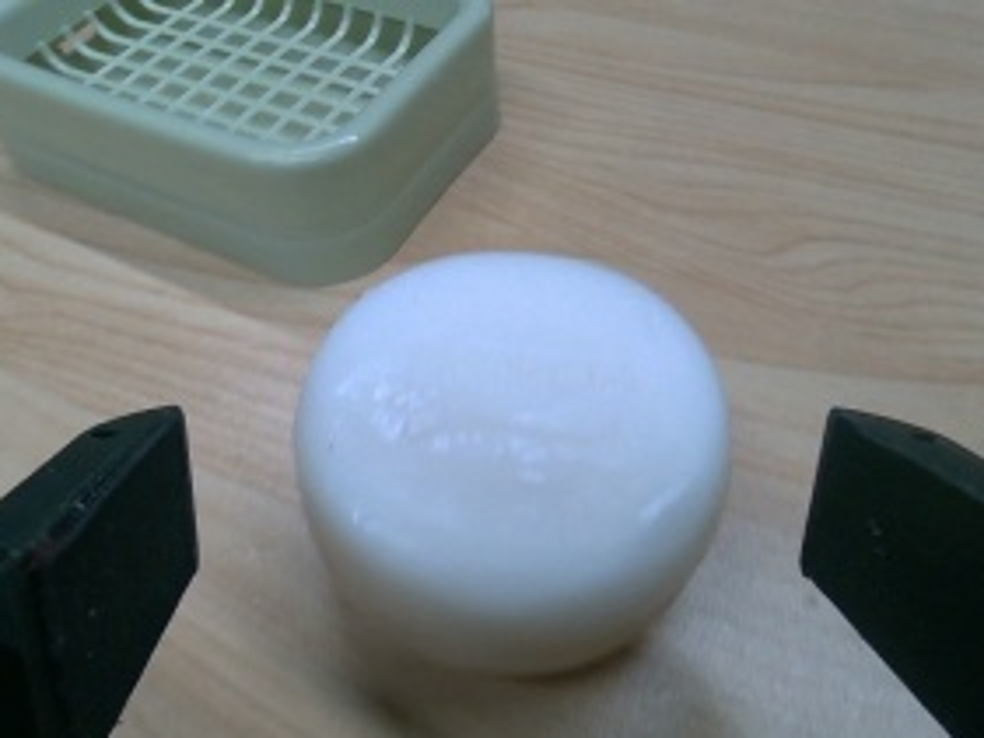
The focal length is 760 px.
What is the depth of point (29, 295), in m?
0.179
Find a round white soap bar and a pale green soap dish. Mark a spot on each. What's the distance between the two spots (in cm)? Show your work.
Round white soap bar: pixel (513, 431), depth ≈ 10.7 cm
Pale green soap dish: pixel (295, 103), depth ≈ 19.0 cm
Gap in the image plane ≈ 9.3 cm
Depth gap = 19.0 - 10.7 = 8.3 cm
Distance = √(gap in the image plane² + depth gap²) = √(9.3² + 8.3²) = 12.5 cm
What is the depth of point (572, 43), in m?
0.223
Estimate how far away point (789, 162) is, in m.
0.187
